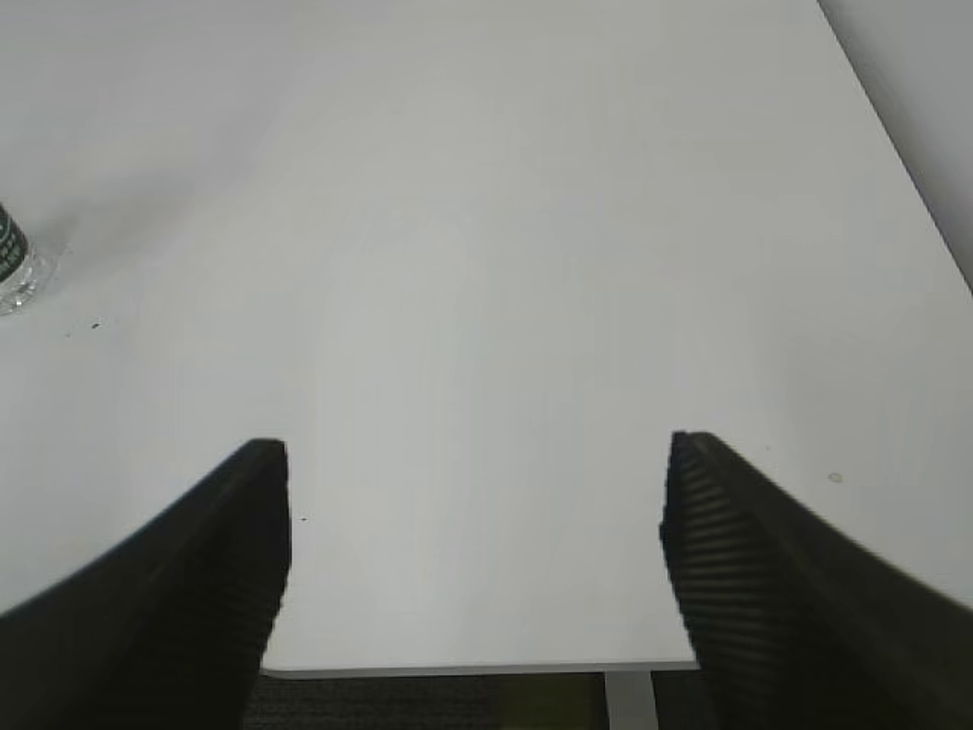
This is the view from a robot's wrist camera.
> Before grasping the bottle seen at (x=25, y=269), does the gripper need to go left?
Yes
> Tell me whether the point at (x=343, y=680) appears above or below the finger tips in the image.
Below.
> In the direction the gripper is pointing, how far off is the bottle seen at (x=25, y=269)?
Roughly 314 millimetres.
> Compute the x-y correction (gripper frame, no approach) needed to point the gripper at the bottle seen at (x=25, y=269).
Left 255 millimetres, then down 69 millimetres.
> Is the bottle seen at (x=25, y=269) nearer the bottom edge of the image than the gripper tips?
No.
